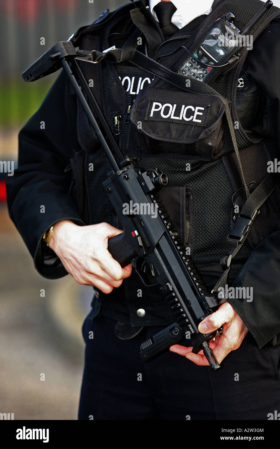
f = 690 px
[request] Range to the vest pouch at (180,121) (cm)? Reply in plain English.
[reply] The vest pouch at (180,121) has a depth from the camera of 116.8 centimeters.
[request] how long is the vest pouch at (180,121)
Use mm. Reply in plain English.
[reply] From one end to the other, the vest pouch at (180,121) is roughly 160 millimeters.
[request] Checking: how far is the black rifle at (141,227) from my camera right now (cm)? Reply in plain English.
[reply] Looking through the camera, the black rifle at (141,227) is about 122.6 centimeters away.
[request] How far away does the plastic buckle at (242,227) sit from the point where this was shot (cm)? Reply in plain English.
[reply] The plastic buckle at (242,227) is at a depth of 114.1 centimeters.
